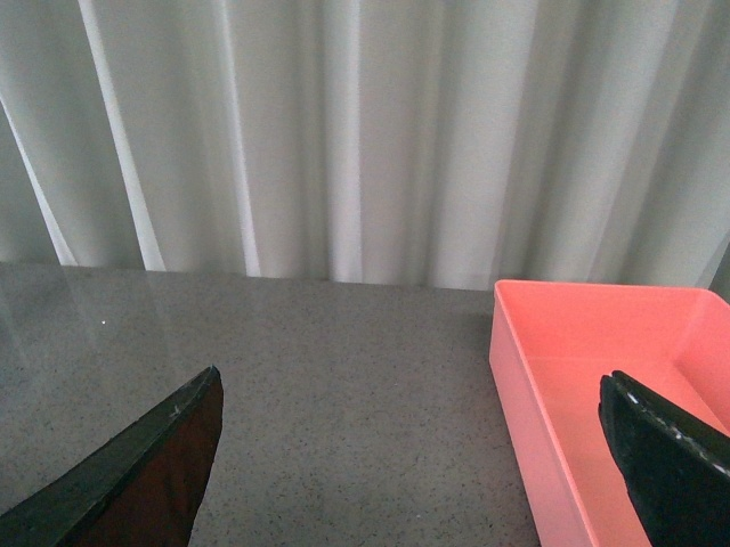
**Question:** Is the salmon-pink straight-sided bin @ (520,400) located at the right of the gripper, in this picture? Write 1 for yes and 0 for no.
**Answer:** 1

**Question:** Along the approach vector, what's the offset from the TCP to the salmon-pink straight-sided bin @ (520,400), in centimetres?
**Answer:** 22.0 centimetres

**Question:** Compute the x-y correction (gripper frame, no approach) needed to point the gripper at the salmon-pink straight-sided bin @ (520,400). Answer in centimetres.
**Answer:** right 13.0 centimetres, then down 22.7 centimetres

